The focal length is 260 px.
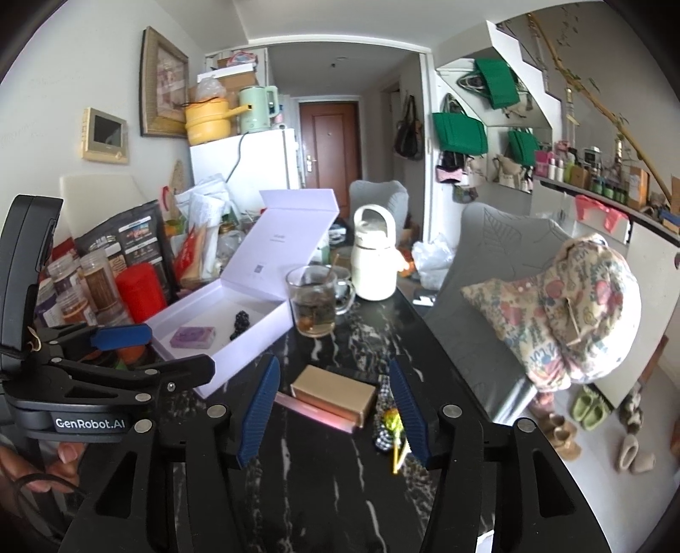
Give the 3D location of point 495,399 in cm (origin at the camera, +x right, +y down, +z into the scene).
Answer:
(31.6, 21.5, 41.1)

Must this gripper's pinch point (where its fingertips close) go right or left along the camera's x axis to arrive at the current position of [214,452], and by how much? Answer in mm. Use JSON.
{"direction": "left", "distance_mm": 35}

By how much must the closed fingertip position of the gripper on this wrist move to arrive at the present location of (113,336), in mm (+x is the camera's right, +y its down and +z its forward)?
(-176, 0, 21)

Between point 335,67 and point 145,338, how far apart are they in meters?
2.925

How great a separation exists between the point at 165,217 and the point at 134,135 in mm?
368

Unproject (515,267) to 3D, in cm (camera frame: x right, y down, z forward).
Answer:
(38.7, -4.8, 46.1)

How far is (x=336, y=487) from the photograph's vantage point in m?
0.229

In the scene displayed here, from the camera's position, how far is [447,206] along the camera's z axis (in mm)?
2007

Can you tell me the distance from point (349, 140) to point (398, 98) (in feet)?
4.426

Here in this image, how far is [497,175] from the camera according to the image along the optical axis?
1.907 m

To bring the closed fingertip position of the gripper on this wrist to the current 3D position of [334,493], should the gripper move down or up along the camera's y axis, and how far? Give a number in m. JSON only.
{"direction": "down", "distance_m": 0.184}

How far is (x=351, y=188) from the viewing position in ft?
3.481

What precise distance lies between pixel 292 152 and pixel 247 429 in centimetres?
125.2

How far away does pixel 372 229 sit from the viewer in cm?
50.9

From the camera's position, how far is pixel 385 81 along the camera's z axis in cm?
231.8

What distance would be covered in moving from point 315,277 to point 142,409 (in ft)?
1.378

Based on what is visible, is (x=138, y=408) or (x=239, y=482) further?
(x=239, y=482)

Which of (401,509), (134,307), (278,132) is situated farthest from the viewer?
(278,132)

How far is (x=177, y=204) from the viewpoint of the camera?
0.736 meters

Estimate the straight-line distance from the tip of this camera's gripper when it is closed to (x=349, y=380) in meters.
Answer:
0.213

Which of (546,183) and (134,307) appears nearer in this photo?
(134,307)

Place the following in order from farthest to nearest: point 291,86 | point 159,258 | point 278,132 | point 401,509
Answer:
point 291,86 → point 278,132 → point 159,258 → point 401,509

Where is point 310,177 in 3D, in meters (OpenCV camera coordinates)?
(-0.375, -1.767, 3.829)

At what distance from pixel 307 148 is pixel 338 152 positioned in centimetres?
50.0

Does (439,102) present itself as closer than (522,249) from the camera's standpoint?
No

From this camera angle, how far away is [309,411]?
317mm

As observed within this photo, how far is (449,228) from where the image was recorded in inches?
82.93
